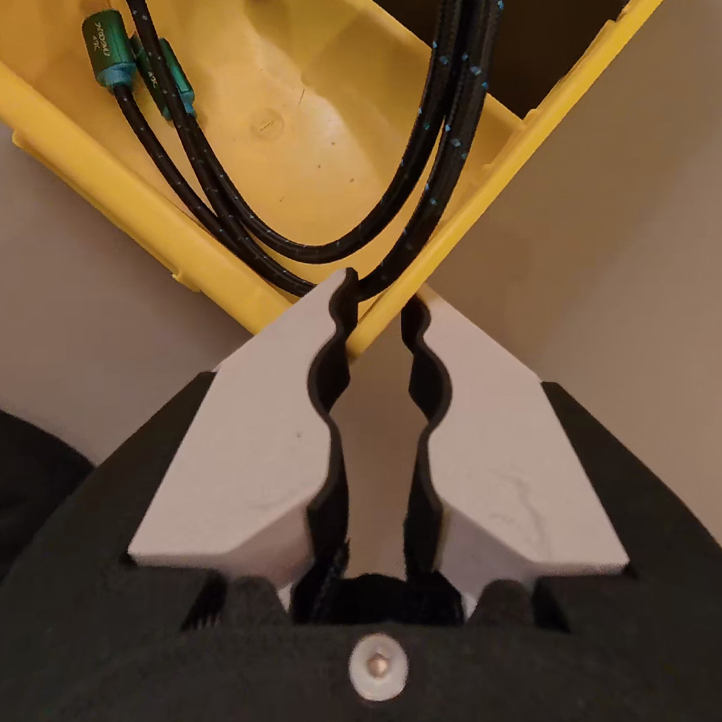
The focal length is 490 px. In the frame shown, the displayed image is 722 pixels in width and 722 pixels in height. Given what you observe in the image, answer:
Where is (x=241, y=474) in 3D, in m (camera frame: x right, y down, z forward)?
(-0.018, 0.017, 0.077)

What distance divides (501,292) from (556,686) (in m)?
0.184

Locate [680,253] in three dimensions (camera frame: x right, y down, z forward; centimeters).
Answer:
(14.7, -5.1, 21.7)

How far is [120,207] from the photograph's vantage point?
6.41 inches

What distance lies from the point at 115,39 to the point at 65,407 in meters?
0.151

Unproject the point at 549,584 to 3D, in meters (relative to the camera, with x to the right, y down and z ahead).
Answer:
(0.024, 0.028, 0.063)

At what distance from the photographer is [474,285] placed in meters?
0.216

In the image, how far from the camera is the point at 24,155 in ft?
0.722

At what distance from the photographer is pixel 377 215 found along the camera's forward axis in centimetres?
14.7

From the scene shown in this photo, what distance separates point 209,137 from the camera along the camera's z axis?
217 mm

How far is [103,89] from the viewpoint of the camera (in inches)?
8.50

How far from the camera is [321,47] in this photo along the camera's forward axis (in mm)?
218

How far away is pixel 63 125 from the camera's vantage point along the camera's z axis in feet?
0.534

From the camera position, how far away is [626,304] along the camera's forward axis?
215 millimetres
